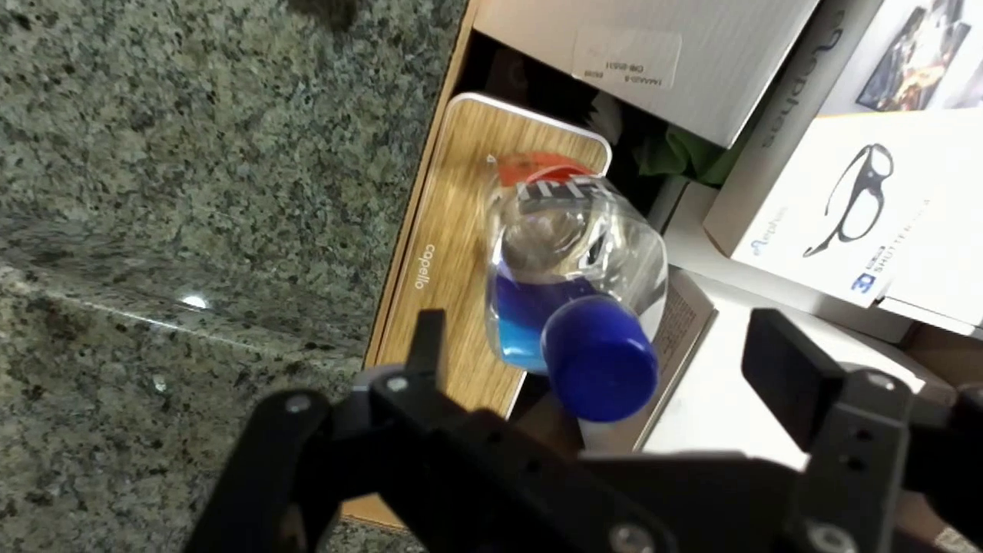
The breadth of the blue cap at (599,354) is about 0.028 m.
